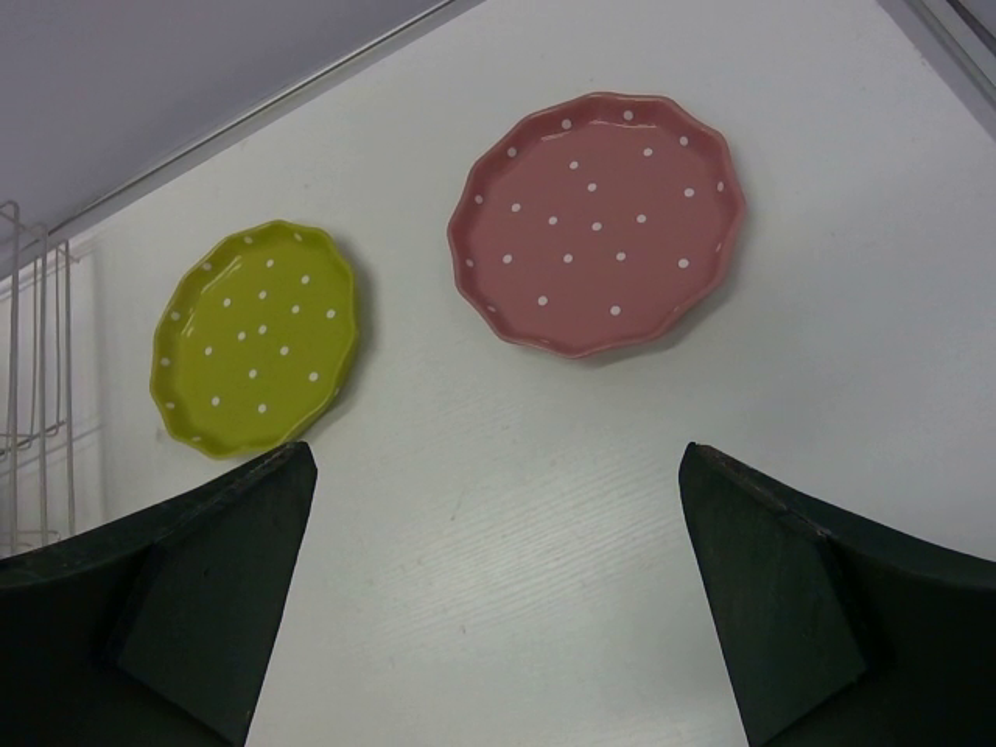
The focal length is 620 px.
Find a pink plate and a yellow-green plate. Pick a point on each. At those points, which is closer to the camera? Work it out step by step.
Pink plate: pixel (598, 221), depth ~ 41.6 cm
Yellow-green plate: pixel (256, 333), depth ~ 48.8 cm
Depths: 41.6 < 48.8
Answer: pink plate
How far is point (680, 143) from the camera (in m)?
0.41
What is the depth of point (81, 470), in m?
0.52
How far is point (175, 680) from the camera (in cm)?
8.8
